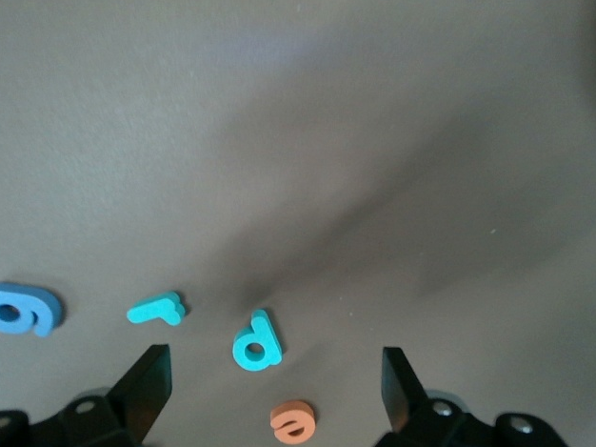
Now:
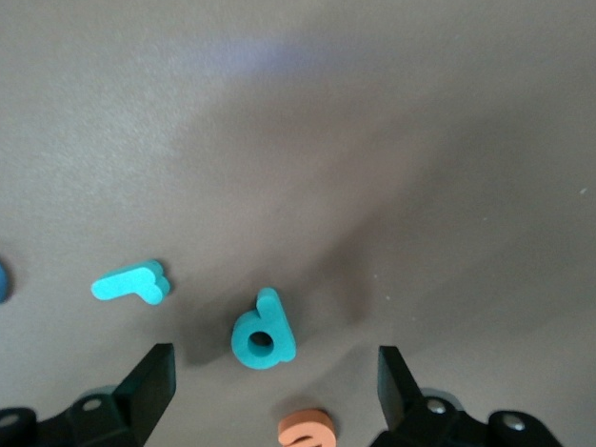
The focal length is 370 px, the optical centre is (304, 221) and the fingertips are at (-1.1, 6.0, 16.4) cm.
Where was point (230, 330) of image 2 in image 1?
[232, 342]
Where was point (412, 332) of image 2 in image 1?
[370, 339]
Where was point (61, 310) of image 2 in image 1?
[102, 331]
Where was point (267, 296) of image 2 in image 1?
[258, 316]
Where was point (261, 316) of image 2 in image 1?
[254, 330]
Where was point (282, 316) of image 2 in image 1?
[270, 330]
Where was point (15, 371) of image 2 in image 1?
[66, 378]
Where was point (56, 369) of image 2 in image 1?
[98, 376]
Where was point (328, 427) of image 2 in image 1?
[309, 414]
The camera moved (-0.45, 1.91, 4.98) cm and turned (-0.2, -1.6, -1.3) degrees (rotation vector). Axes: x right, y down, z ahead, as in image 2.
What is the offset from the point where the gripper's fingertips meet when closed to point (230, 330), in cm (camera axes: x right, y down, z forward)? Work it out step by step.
Match in image 1: (232, 342)
Lens distortion: small
Corrected for the turn = (232, 342) rotated by (0.2, 1.6, 1.3) degrees = (240, 338)
Parallax in x = 240 − 230 = 10 px
Pixels from centre = 240 − 304 = -64 px
Depth = (focal length × move right − pixels from centre × move ahead) / parallax = (370 × (-0.45) − (-64) × 4.98) / 10 = (-166.5 − (-318.72)) / 10 = 152.22 / 10 = 15.2 cm
Right of the camera = (x − centre x) × depth / focal length = (230 − 304) × 15.2 / 370 = -3.0 cm
Down from the camera = (y − centre y) × depth / focal length = (330 − 221) × 15.2 / 370 = 4.5 cm
Offset = (right, down, depth) − fingertips = (-3.0, 4.5, 15.2) − (-1.1, 6.0, 16.4) = (-1.9, -1.5, -1.2) cm
Would closing now pinch that exact spot? maybe
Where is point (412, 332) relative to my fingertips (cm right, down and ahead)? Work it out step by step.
Match in image 1: (370, 339)
Lens distortion: small
Corrected for the turn = (370, 339) rotated by (0.2, 1.6, 1.3) degrees = (378, 340)
Parallax in x = 378 − 412 = -34 px
Pixels from centre = 378 − 304 = 74 px
Depth = (focal length × move right − pixels from centre × move ahead) / parallax = (370 × (-0.45) − 74 × 4.98) / (-34) = (-166.5 − 368.52) / (-34) = -535.02 / (-34) = 15.7 cm
Right of the camera = (x − centre x) × depth / focal length = (412 − 304) × 15.7 / 370 = 4.6 cm
Down from the camera = (y − centre y) × depth / focal length = (332 − 221) × 15.7 / 370 = 4.7 cm
Offset = (right, down, depth) − fingertips = (4.6, 4.7, 15.7) − (-1.1, 6.0, 16.4) = (5.7, -1.3, -0.7) cm
Would closing now pinch that exact spot? no
